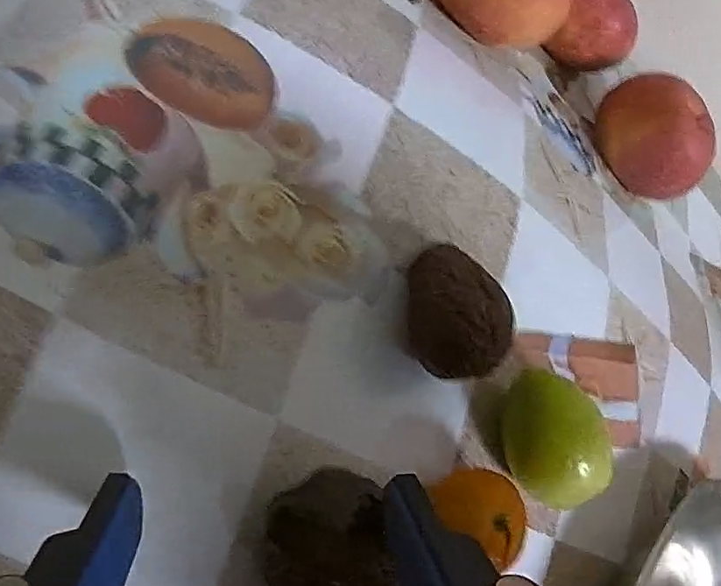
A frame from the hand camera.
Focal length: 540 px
- From this vantage point, how far off is pixel (566, 398)? Reply in plain English.
- In this image, the depth of pixel (566, 398) is roughly 17.1 cm.
- What's the straight distance from pixel (585, 56) over to pixel (530, 37)? Reply in plain English.
- From pixel (585, 56) to pixel (530, 37) it is 7.3 cm.
- I need the depth offset of pixel (413, 204) relative to pixel (170, 541), please. Reply in plain English.
- The difference in camera distance, pixel (413, 204) minus pixel (170, 541), is 7.2 cm.
- Could you work out the distance between pixel (566, 398) and pixel (155, 438)? Reply in plain English.
- The 3D distance between pixel (566, 398) and pixel (155, 438) comes to 13.1 cm.
- In this picture, how far from the camera is pixel (155, 438)? Reply in plain English.
- Pixel (155, 438) lies at roughly 12.7 cm from the camera.
- Any idea how far pixel (170, 541) is from pixel (164, 237)? Reply in plain English.
- The segment joining pixel (170, 541) and pixel (164, 237) has a length of 8.3 cm.
- From where the camera is, is pixel (530, 37) the more distant one compared to pixel (164, 237)?
- yes
- At what distance from the camera does pixel (585, 56) appear? Reply in plain English.
- From where the picture was taken, pixel (585, 56) is about 29.1 cm away.
